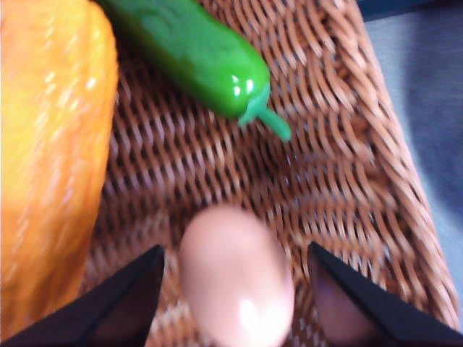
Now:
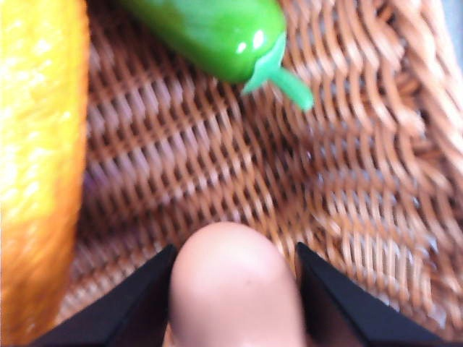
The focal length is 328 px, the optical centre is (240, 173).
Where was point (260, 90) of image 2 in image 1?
[248, 126]
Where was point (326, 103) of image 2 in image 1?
[300, 138]
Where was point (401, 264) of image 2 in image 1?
[363, 271]
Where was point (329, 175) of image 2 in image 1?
[303, 197]
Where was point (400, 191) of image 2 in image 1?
[359, 208]
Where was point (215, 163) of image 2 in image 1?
[209, 185]
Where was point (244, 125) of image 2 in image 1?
[234, 154]
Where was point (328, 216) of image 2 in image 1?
[303, 234]
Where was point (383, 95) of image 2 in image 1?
[342, 132]
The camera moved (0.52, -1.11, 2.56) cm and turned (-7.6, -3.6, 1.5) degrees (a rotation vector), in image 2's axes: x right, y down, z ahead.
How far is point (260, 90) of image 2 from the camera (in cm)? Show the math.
Match in image 1: (248, 126)
Lens distortion: small
Without the rotation = (248, 126) rotated by (7.6, 3.6, -1.5) degrees = (267, 80)
Parallax in y = 80 - 90 = -10 px
Pixels from centre = 80 - 173 = -93 px
Depth = (focal length * move down - pixels from centre * move ahead) / parallax = (328 * (-1.11) - (-93) * 2.56) / (-10) = (-364.08 - (-238.08)) / (-10) = -126 / (-10) = 12.6 cm
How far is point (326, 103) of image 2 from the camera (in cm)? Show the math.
Match in image 1: (300, 138)
Lens distortion: small
Without the rotation = (300, 138) rotated by (7.6, 3.6, -1.5) degrees = (322, 90)
Parallax in y = 90 - 103 = -13 px
Pixels from centre = 90 - 173 = -83 px
Depth = (focal length * move down - pixels from centre * move ahead) / parallax = (328 * (-1.11) - (-83) * 2.56) / (-13) = (-364.08 - (-212.48)) / (-13) = -151.6 / (-13) = 11.7 cm
